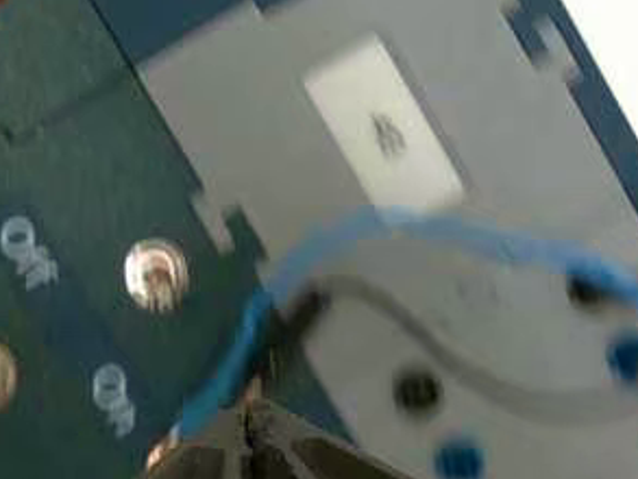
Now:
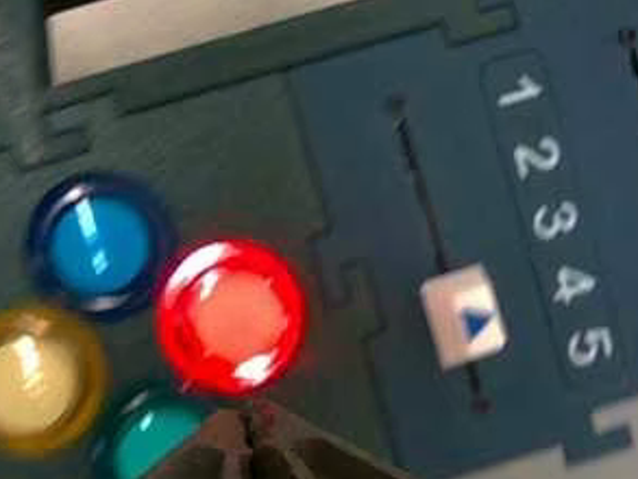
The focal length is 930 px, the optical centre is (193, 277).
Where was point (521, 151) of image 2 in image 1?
out of view
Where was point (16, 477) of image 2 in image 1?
out of view
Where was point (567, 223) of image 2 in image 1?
out of view
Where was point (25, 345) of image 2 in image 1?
out of view
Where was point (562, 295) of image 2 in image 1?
out of view
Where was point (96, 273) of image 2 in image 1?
out of view
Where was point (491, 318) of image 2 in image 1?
out of view
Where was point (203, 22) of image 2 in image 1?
out of view
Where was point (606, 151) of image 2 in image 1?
out of view
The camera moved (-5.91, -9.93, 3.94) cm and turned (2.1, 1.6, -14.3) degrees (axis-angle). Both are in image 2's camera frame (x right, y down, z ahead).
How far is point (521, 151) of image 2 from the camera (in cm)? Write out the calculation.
In image 1: out of view, so can't triangulate
Depth by eye ≈ 21.1 cm
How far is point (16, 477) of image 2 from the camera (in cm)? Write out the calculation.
In image 1: out of view, so can't triangulate
Depth by eye ≈ 20.9 cm
